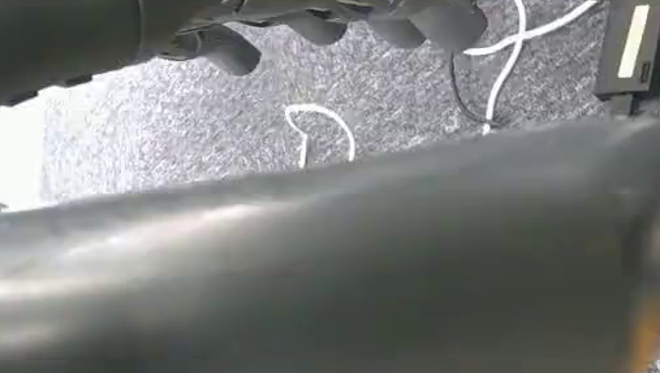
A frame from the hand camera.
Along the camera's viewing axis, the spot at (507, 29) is 58cm out.
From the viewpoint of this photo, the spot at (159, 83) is 98cm away.
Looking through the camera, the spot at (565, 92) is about 52cm away.
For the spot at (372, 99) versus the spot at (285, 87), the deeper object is the spot at (285, 87).
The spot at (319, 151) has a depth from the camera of 71cm.
